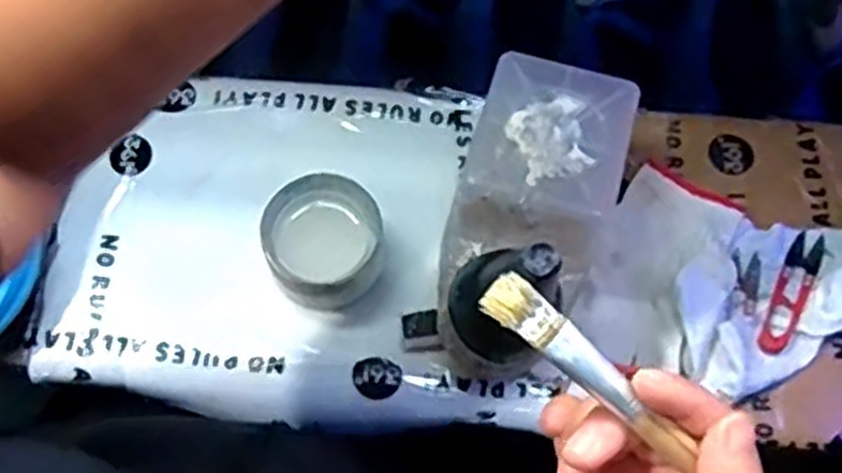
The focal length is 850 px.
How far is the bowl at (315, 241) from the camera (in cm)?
59.4
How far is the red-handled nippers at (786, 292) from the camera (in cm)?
59.7
